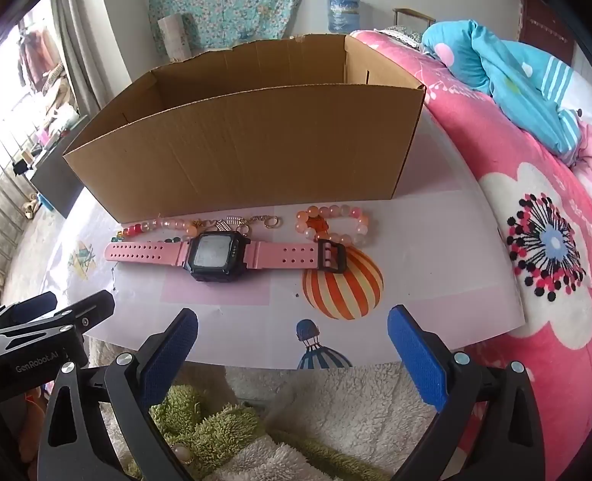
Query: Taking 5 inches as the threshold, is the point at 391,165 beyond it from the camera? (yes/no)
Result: yes
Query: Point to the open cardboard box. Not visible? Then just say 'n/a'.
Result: 247,146
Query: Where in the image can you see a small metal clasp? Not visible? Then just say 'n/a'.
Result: 272,221
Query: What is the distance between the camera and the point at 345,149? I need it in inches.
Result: about 6.0 inches
